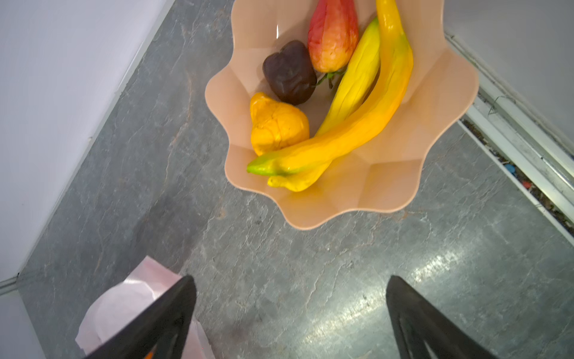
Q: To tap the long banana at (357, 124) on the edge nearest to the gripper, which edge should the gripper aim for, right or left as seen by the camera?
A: left
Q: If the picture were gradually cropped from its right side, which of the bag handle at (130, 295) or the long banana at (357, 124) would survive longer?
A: the bag handle
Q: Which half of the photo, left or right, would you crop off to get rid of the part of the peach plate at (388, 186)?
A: right
